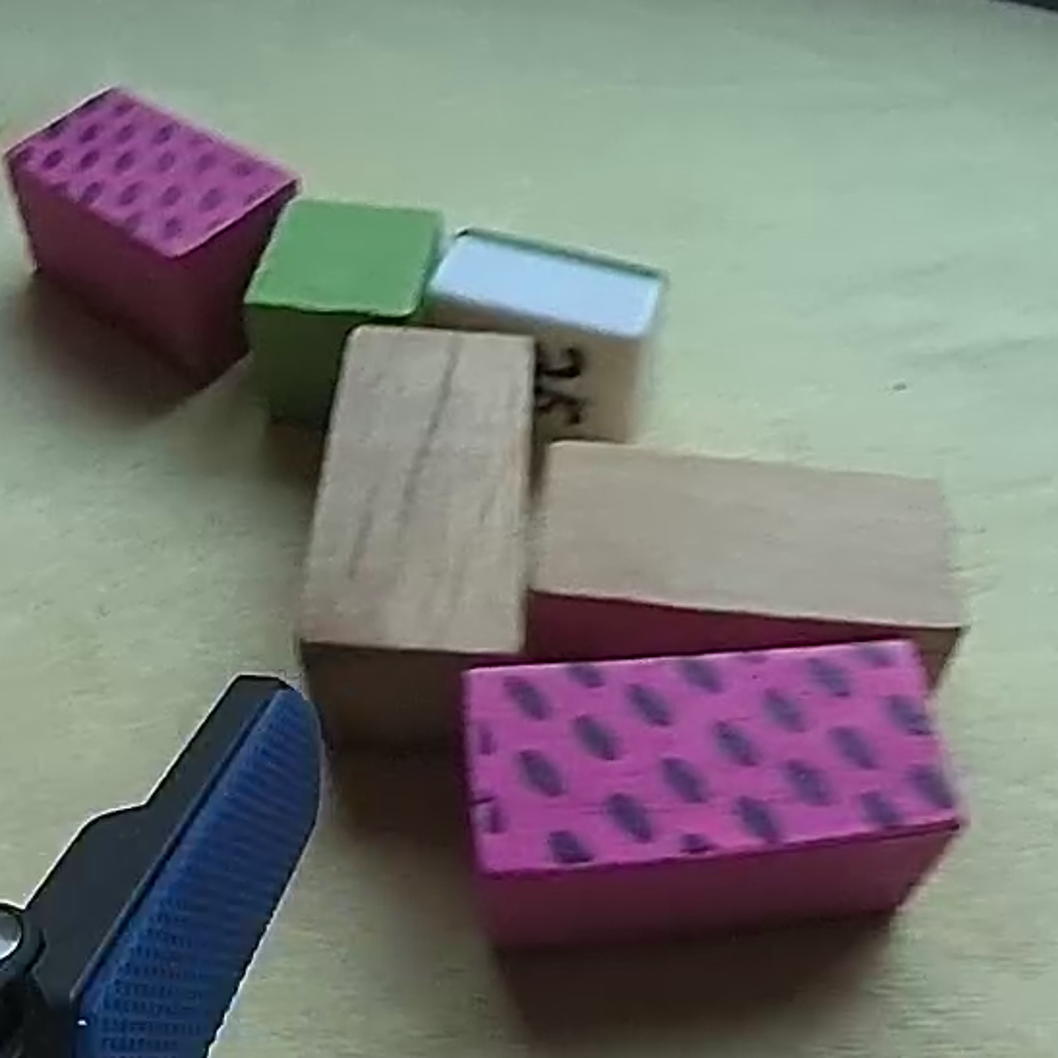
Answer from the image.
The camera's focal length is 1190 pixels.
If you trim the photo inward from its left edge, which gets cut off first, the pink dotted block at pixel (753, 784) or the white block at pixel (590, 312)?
the white block

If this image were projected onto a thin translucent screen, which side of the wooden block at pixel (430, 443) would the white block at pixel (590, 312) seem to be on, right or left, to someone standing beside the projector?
right

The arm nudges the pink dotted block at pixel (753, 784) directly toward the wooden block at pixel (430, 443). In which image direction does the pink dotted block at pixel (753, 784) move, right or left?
left

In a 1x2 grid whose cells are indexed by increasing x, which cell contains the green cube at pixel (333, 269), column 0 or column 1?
column 0

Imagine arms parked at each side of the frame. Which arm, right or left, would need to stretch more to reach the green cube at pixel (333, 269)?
right

